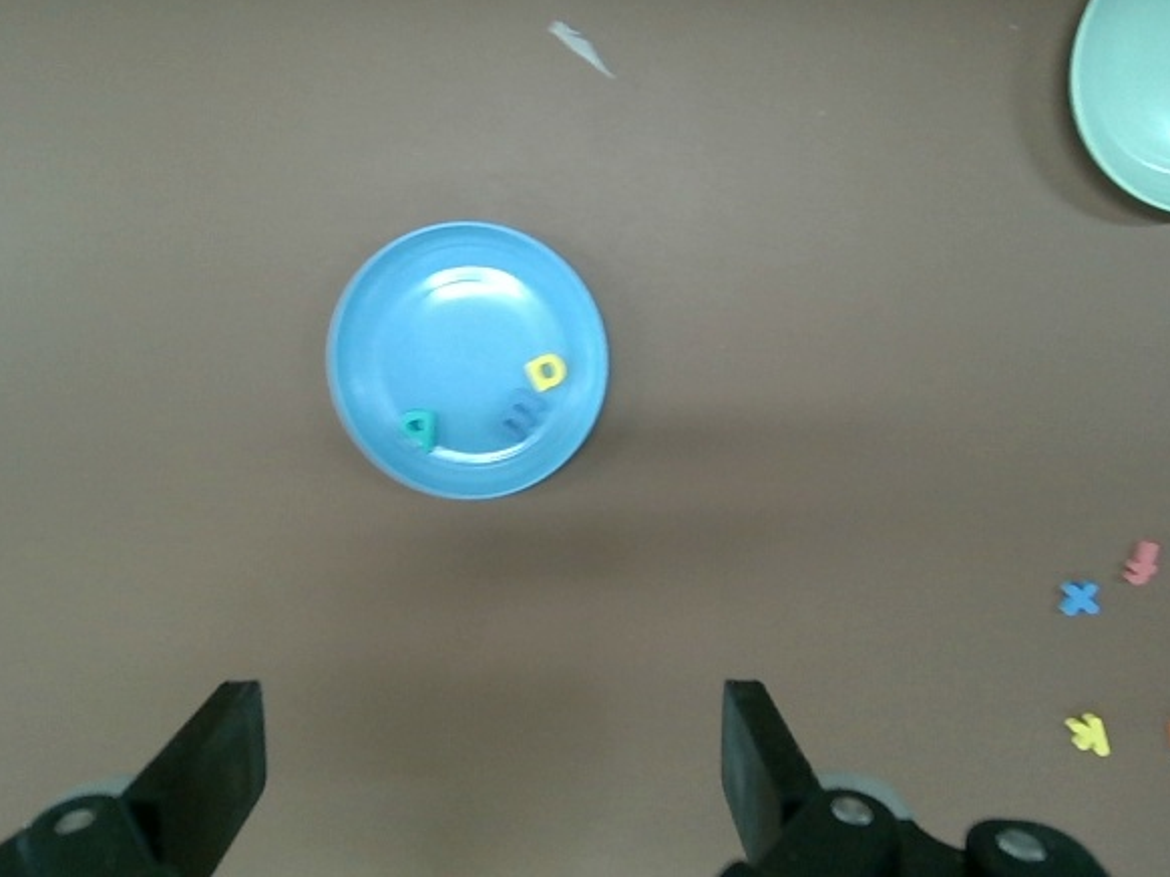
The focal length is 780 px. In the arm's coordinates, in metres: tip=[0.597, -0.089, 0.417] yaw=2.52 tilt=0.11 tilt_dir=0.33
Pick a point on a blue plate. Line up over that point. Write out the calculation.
Blue plate: pixel (469, 359)
Going straight down, the gripper lands at: (567, 389)
Offset right in the picture ≈ -0.072 m
Offset up in the picture ≈ 0.023 m
Picture right, in the arm's axes = (cos(yaw), sin(yaw)) = (cos(2.52), sin(2.52)) = (-0.813, 0.582)
Picture up, in the arm's axes = (-sin(yaw), cos(yaw)) = (-0.582, -0.813)
Move = offset right * picture right + offset up * picture up = -0.072 * (-0.813, 0.582) + 0.023 * (-0.582, -0.813) = (0.045, -0.061) m
Goal = tip + move = (0.597, -0.089) + (0.045, -0.061) = (0.642, -0.150) m
Length of the move = sqrt(0.045^2 + (-0.061)^2) = 0.076 m
Lined up before the move (within 0.02 m)? 0.076 >= 0.02, so no
